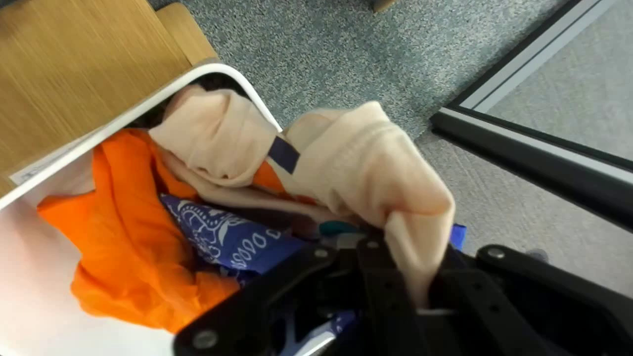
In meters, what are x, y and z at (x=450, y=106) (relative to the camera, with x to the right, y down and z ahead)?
(0.434, -0.243, 1.187)

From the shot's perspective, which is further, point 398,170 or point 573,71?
point 573,71

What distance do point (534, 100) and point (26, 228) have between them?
4.637ft

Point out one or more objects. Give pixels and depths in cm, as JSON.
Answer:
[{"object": "bandana", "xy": [242, 242], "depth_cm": 16.7}, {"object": "peach shirt", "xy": [366, 168], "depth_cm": 14.0}]

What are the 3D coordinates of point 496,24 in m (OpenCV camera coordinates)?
(0.565, -0.495, 1.151)

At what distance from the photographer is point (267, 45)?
1.029 meters

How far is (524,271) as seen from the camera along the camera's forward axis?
112 millimetres

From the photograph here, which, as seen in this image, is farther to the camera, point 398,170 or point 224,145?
point 224,145

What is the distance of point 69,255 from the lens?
1.228 ft

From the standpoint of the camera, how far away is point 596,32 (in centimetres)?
120.8

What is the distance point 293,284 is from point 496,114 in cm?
131.9

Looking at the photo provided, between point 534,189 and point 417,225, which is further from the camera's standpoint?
point 534,189

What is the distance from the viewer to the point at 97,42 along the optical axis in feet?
1.173

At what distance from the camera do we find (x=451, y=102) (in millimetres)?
1206

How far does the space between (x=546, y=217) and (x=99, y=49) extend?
5.615 ft

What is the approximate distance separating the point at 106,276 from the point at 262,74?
0.920 metres

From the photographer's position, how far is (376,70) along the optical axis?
1114 millimetres

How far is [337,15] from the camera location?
1.031 meters
